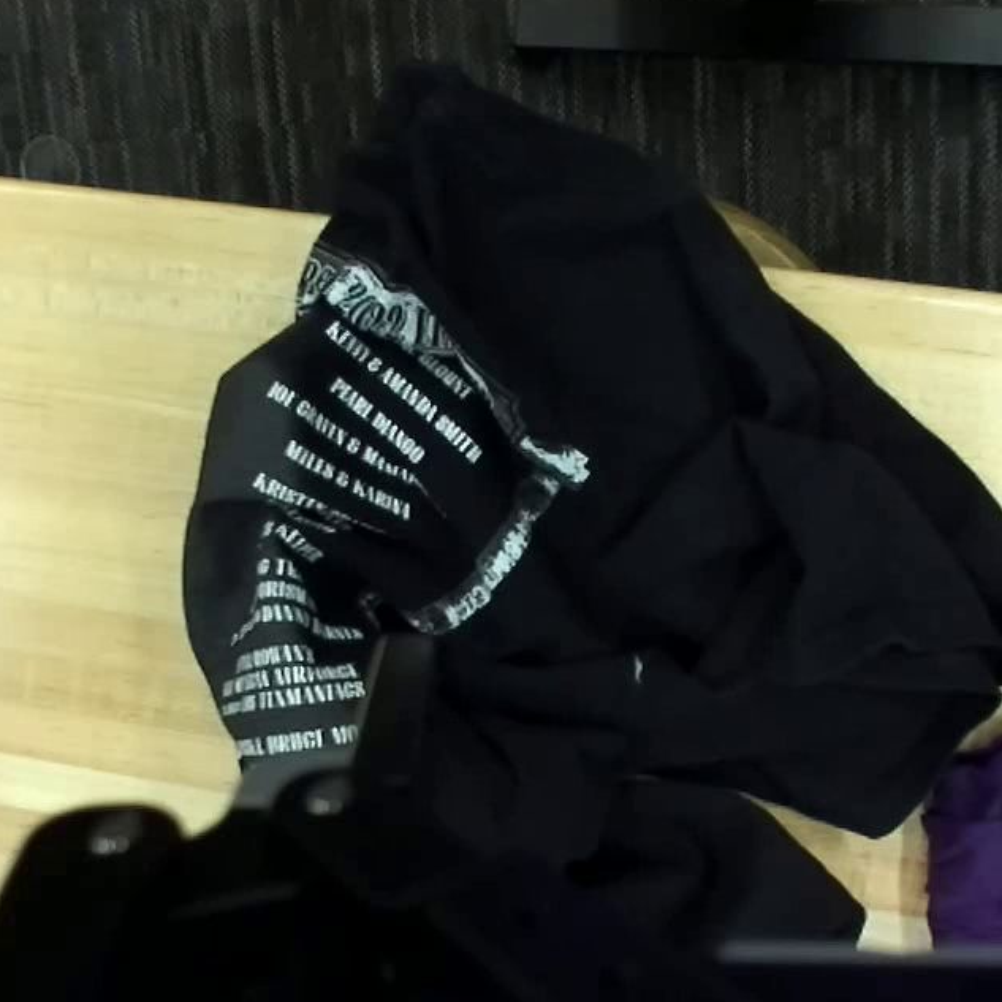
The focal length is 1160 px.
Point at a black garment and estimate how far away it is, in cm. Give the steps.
Position in the image: (557, 458)
Endpoints: (255, 353), (956, 740)
Apparent span = √((956 - 255)² + (740 - 353)²) = 801 px
Physical span ≈ 30.6 cm
Depth = focal length · physical span / apparent span = 1160 · 30.6 / 801 = 44.3 cm
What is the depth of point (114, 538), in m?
0.527
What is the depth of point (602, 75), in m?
1.408
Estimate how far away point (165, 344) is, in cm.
50.7
